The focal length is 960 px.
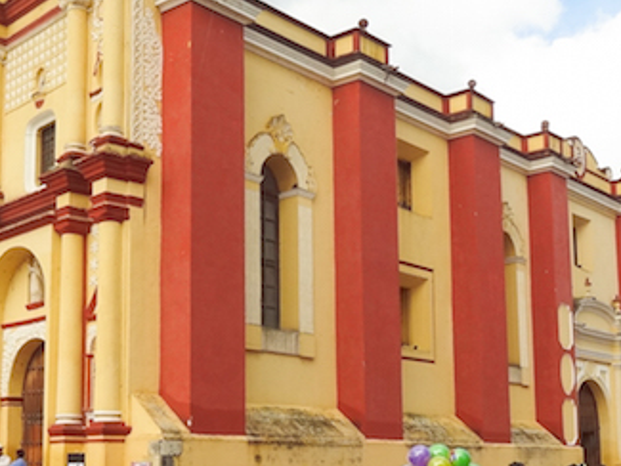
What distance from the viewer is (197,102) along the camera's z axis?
1816 cm

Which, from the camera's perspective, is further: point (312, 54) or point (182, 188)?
point (312, 54)

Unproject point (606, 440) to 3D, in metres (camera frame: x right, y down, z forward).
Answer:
(9.14, 6.44, 29.73)

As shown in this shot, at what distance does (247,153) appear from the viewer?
19.7 metres

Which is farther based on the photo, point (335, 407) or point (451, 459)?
point (335, 407)

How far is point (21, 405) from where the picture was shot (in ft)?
64.1

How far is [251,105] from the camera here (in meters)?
20.0

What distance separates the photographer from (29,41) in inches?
836

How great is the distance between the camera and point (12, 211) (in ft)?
66.1

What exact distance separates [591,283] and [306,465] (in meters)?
15.5

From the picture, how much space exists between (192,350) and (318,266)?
452 cm

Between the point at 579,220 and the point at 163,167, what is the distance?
17.2 meters

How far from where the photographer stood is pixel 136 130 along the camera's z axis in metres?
18.3

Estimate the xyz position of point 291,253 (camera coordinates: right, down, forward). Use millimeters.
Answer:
(-419, 441, 20403)

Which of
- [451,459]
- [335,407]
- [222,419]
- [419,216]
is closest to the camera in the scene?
[451,459]

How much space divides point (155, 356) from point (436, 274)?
29.8ft

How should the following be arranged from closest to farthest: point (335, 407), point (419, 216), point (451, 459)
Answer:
point (451, 459) < point (335, 407) < point (419, 216)

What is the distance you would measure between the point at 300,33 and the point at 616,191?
15.6 meters

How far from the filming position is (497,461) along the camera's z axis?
75.2 ft

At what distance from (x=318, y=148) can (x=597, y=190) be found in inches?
538

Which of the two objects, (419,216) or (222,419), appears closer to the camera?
(222,419)

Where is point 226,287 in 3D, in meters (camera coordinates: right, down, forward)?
(-1.58, 1.02, 17.77)

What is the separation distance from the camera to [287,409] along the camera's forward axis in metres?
19.1
